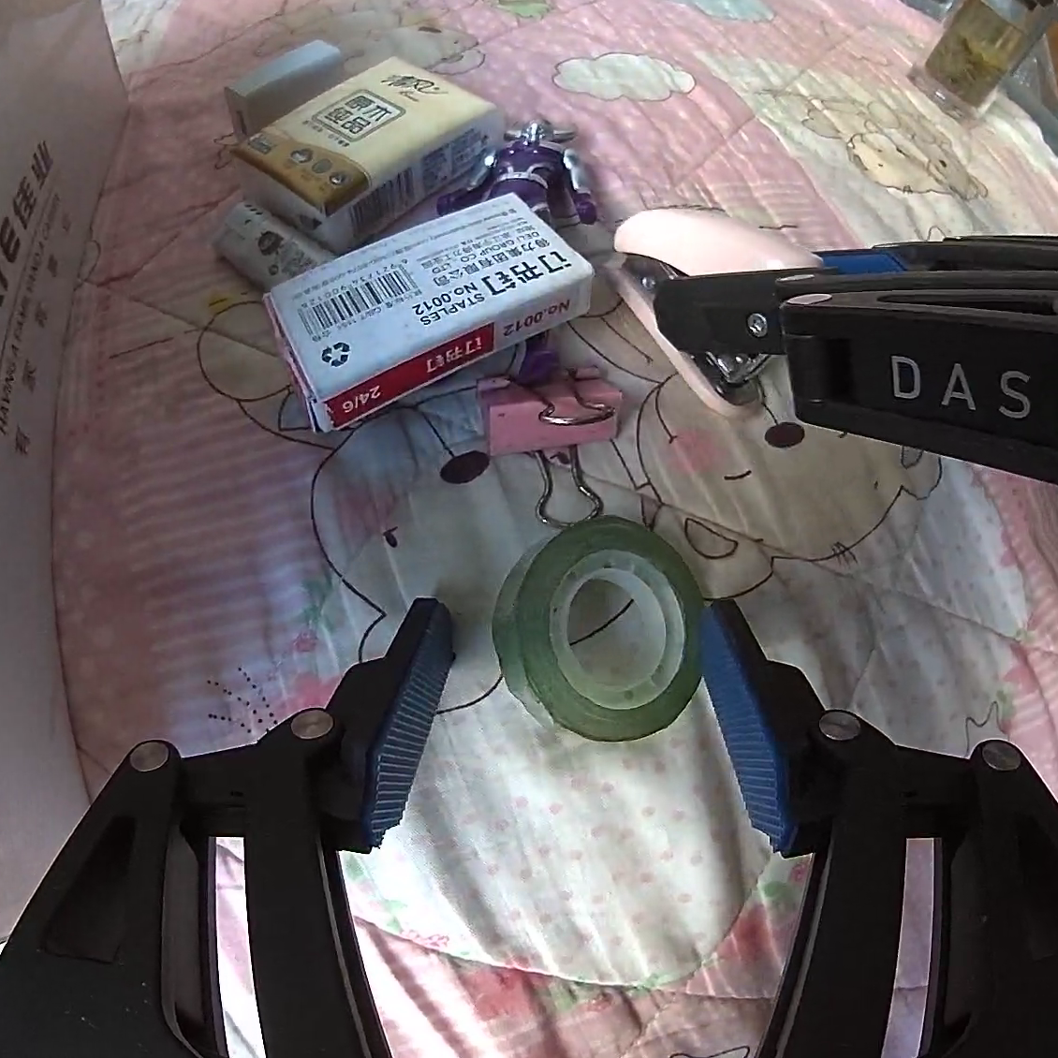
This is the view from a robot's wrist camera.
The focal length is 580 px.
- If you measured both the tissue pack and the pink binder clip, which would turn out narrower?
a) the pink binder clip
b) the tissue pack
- a
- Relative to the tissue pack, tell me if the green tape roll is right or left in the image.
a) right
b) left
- a
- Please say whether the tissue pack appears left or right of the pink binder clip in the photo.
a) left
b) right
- a
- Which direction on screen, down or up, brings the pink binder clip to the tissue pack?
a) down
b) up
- b
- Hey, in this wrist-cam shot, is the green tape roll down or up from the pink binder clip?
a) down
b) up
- a
